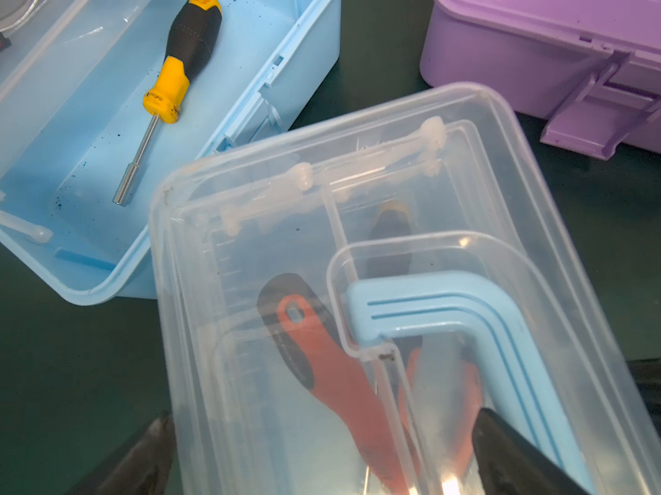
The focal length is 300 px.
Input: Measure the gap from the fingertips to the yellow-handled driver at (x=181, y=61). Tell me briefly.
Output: 28.2 cm in a straight line.
